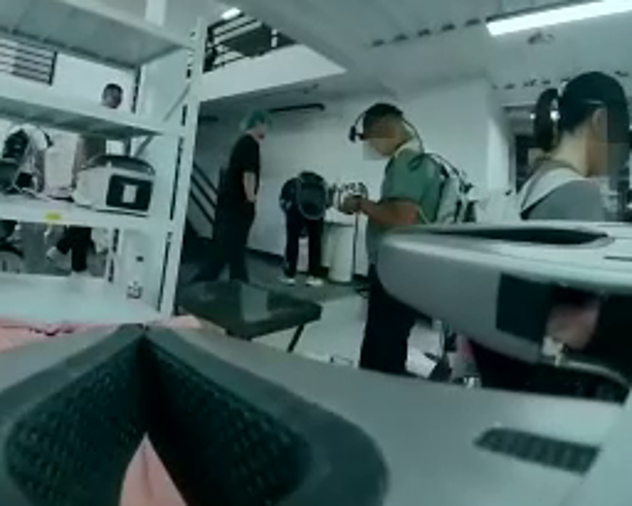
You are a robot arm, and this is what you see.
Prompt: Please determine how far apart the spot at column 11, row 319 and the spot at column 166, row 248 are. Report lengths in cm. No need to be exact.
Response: 102

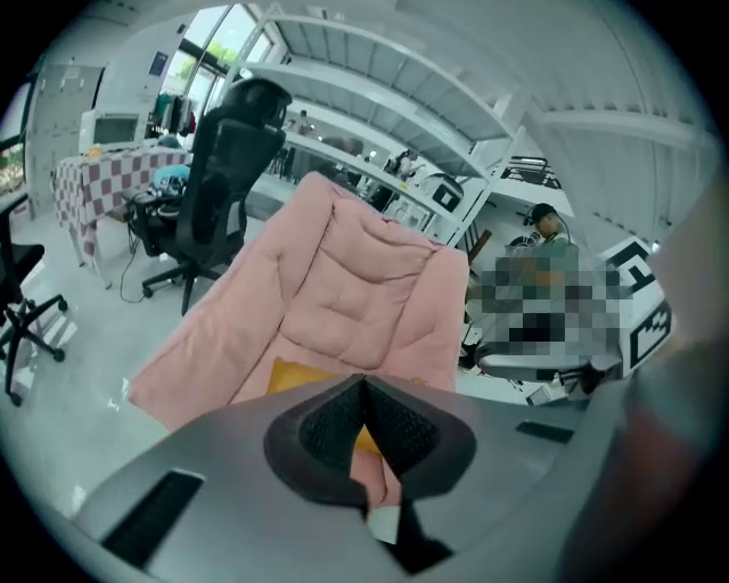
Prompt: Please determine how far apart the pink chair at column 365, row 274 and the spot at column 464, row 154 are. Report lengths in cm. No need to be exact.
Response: 109

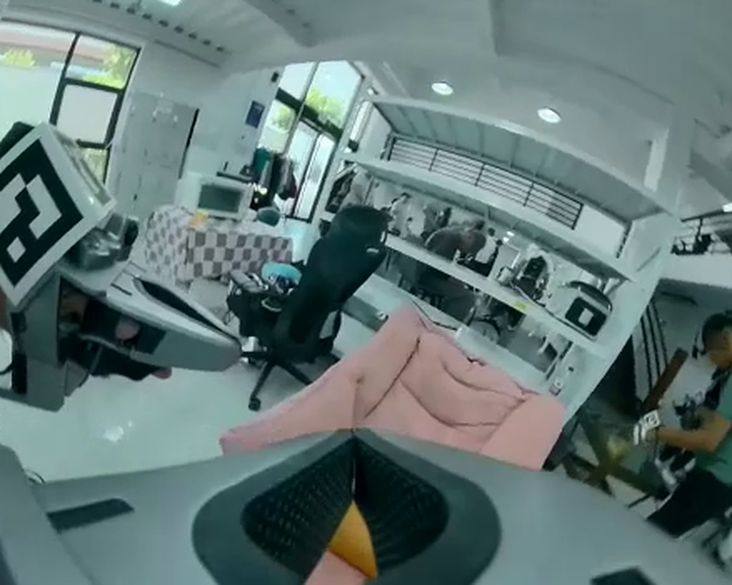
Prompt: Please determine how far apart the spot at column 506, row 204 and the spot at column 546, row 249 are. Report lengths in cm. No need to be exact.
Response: 67

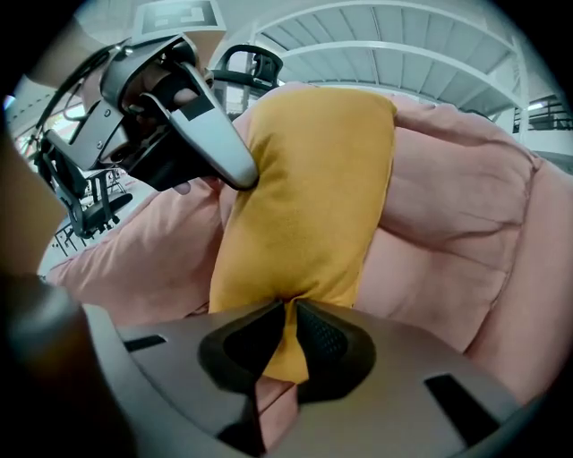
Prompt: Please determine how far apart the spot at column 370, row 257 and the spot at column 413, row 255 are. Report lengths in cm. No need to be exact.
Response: 6

